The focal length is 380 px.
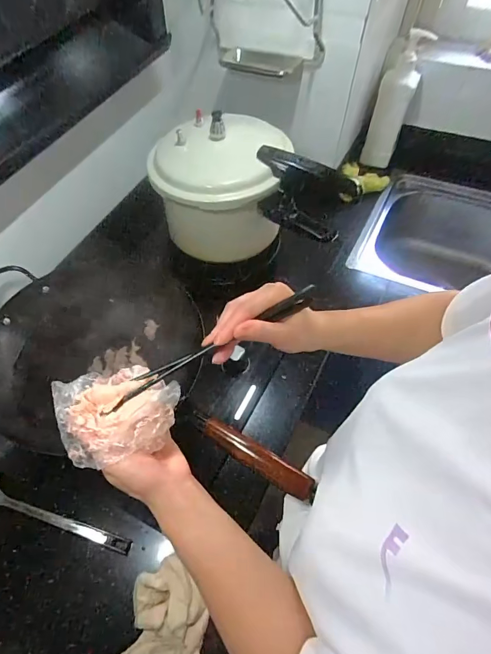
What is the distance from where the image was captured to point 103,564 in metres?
0.532

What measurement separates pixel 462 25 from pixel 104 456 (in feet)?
3.937

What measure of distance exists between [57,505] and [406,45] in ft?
3.913

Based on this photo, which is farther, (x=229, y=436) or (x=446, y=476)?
(x=229, y=436)

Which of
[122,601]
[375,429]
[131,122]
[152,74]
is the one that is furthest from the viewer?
[131,122]

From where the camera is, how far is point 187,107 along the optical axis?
1059mm

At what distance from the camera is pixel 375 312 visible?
1.436 feet

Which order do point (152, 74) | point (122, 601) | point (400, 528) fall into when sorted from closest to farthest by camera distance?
point (400, 528), point (122, 601), point (152, 74)

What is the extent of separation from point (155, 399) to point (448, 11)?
1097mm

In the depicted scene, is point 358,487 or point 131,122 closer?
point 358,487

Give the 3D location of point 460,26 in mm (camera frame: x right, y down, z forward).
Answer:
(466, -655, 1007)

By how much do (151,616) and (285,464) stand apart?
29.6 centimetres

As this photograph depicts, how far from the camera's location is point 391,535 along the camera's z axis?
0.239 meters

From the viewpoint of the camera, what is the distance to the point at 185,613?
48.1 cm

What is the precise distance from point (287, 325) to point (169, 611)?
434 millimetres

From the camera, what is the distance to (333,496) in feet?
1.031

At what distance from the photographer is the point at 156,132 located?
1.112 metres

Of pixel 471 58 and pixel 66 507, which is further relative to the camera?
pixel 471 58

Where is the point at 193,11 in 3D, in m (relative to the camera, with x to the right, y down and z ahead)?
(-0.109, -0.587, 0.793)

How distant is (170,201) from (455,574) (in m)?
0.660

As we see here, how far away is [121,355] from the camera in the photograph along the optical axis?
63.5cm

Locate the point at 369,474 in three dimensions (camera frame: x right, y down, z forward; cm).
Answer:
(9.2, 11.7, 29.6)

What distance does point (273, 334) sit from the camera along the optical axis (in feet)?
1.221
